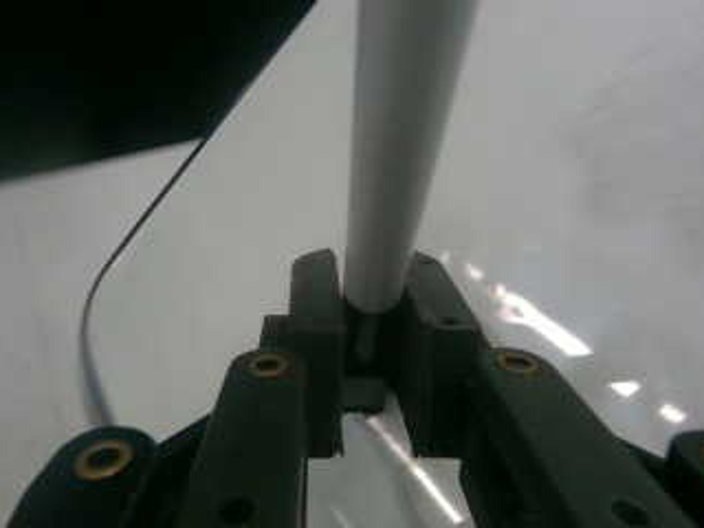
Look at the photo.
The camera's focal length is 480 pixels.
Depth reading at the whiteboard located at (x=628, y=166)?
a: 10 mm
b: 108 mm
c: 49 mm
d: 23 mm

b

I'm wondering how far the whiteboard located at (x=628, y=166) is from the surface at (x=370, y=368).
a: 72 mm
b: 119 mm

a

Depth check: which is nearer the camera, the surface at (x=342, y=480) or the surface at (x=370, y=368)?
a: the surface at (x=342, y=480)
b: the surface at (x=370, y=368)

b

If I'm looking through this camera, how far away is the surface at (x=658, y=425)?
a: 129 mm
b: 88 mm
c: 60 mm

b

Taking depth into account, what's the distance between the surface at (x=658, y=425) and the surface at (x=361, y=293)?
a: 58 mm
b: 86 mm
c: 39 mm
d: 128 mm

a

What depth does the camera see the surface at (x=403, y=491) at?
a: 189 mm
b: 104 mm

b

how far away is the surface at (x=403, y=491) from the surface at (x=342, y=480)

15 mm.

